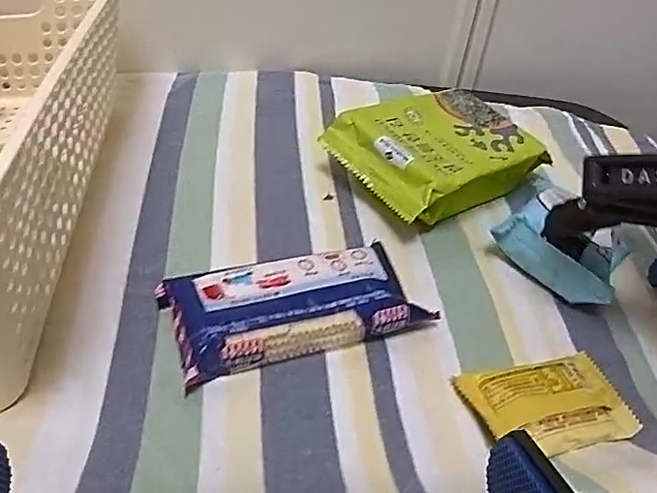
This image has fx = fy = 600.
(1) how far away is the small yellow packet from the camera in this shot
(in m) Just the number.
Solution: 0.235
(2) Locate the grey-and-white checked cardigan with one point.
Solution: Grey-and-white checked cardigan not visible
(3) Where in the image do you see the dark blue biscuit pack, and how far from the camera (in m)?
Solution: (294, 309), 0.252m
